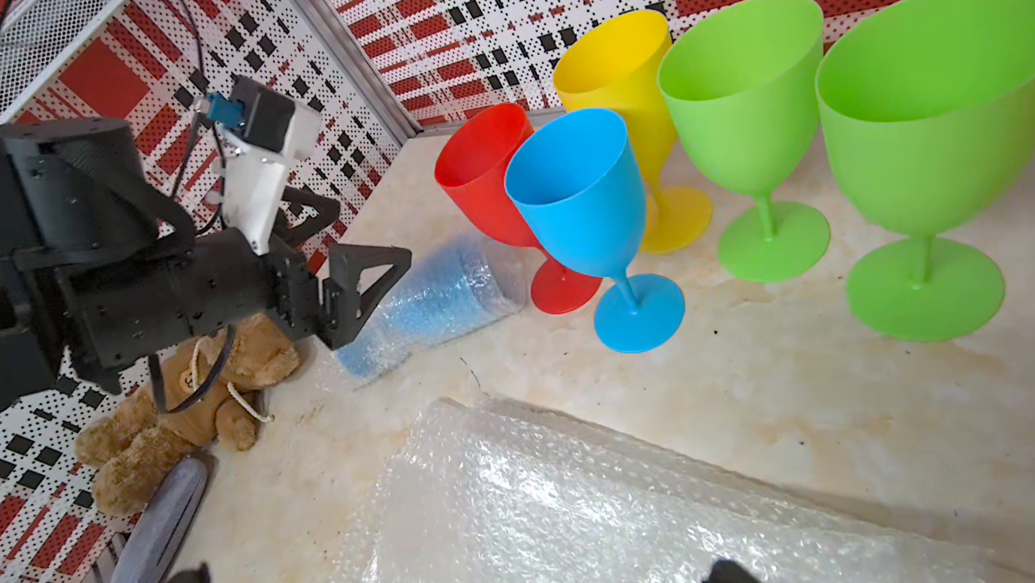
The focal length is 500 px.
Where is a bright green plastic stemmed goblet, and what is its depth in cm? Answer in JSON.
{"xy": [937, 83], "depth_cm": 25.1}
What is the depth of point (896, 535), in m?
0.259
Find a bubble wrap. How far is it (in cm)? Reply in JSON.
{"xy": [462, 287], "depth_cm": 50.8}
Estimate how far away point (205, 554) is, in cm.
57.4
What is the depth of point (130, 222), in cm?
26.8
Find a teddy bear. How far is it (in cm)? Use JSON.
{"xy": [132, 444], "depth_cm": 63.1}
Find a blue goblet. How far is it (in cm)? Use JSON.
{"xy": [592, 209], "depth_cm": 30.7}
